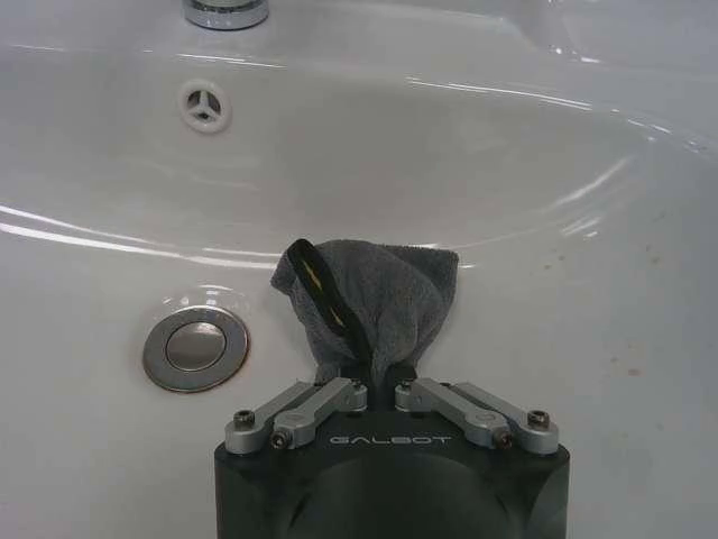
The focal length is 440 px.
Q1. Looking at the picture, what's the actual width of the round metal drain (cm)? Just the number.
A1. 6.0

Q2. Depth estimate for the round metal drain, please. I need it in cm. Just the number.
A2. 25.7

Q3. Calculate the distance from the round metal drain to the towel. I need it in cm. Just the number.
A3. 12.5

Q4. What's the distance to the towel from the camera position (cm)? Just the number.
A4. 19.6

